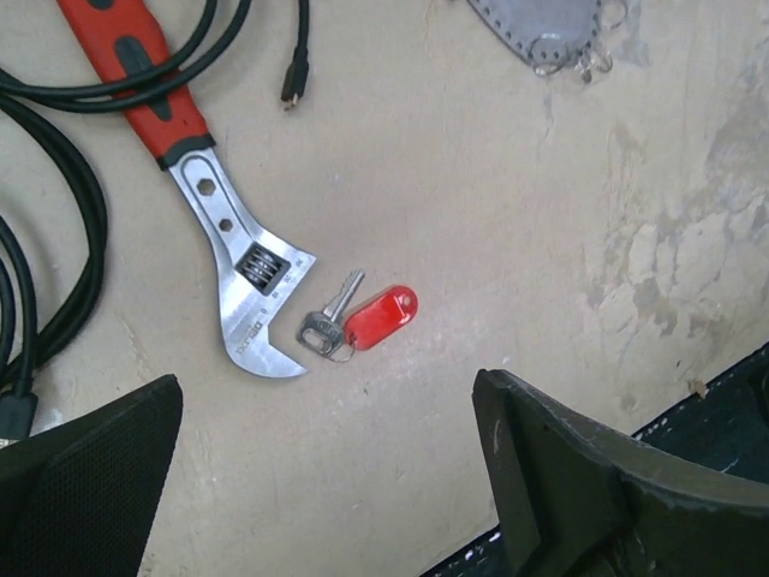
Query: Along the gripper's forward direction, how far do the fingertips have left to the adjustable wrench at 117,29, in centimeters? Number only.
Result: 16.5
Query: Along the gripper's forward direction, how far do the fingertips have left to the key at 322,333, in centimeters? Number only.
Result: 9.3
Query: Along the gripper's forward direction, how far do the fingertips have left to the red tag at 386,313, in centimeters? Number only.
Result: 10.7
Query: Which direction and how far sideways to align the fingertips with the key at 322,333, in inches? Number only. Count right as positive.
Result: -0.6
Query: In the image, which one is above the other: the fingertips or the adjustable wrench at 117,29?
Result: the adjustable wrench at 117,29
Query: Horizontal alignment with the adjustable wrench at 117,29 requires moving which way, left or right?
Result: left
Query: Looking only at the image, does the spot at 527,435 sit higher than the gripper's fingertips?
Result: no
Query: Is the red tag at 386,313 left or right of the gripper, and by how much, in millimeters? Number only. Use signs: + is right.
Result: 21
